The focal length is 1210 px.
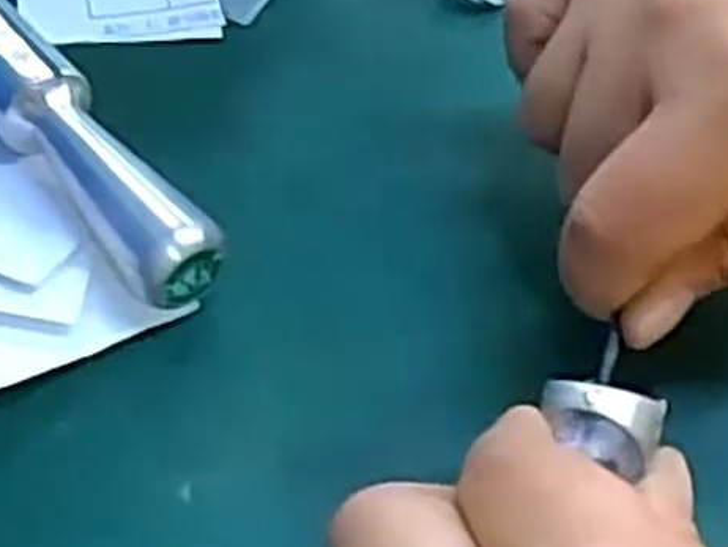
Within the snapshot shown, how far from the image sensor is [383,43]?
1.087ft

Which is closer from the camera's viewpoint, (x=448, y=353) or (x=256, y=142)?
(x=448, y=353)

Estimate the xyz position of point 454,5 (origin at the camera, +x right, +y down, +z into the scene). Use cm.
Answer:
(2.6, -7.7, 34.5)

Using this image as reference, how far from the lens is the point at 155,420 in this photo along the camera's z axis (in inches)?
9.87

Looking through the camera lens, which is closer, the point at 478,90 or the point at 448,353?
the point at 448,353

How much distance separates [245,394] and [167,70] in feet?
0.333

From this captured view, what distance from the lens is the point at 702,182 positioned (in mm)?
223

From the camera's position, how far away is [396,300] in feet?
0.913

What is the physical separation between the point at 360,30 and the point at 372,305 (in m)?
0.094

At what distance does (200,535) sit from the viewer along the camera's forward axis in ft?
0.785

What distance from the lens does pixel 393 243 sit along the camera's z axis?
0.287 m

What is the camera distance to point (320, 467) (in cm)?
25.1

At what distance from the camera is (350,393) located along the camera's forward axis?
263mm

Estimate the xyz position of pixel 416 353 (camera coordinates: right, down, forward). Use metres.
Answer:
(0.012, 0.018, 0.271)

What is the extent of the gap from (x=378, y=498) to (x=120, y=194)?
95 mm

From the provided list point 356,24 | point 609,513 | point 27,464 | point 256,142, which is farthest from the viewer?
point 356,24

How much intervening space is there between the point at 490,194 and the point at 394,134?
30 millimetres

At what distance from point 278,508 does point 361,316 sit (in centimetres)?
5.1

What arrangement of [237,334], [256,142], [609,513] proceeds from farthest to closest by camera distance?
[256,142]
[237,334]
[609,513]

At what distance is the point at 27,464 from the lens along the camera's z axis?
0.240 m

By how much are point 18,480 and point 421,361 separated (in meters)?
0.089

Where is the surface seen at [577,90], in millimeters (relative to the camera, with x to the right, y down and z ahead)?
(46, -39, 258)

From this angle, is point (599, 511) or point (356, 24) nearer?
point (599, 511)
